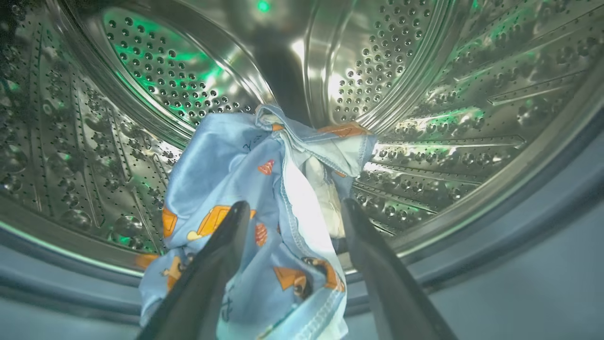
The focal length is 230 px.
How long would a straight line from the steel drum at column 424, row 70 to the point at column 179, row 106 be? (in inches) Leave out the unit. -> 14.7
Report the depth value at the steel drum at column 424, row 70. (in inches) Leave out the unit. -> 12.8
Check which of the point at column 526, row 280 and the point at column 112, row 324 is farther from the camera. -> point at column 112, row 324
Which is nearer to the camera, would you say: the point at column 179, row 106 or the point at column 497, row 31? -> point at column 497, row 31
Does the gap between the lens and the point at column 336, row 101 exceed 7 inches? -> Yep
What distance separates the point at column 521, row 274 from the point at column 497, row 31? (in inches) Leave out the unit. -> 10.0
